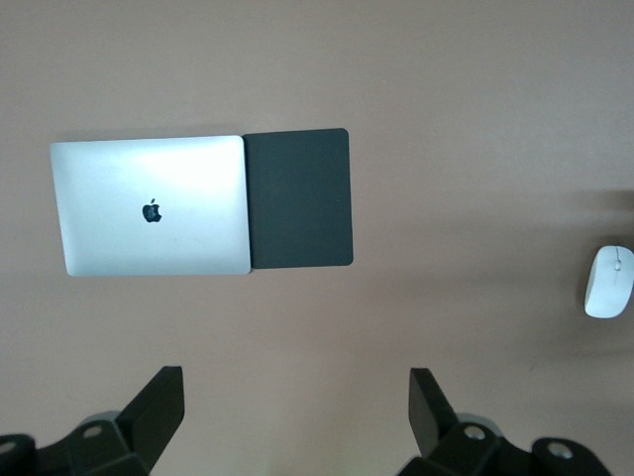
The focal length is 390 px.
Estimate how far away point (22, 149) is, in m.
0.597
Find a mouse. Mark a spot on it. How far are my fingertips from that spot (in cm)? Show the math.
Where the fingertips would meet: at (296, 387), depth ≈ 16.4 cm
Mouse: at (610, 282), depth ≈ 56.5 cm
Forward = object depth - fingertip depth = 56.5 - 16.4 = 40.1 cm
Right of the fingertips ≈ 44.2 cm
Down from the fingertips ≈ -0.3 cm
Straight-line distance = sqrt(forward^2 + right^2 + down^2) = sqrt(40.1^2 + 44.2^2 + (-0.3)^2) = 59.7 cm
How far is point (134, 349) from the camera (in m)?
0.645
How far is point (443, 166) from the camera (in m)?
0.572
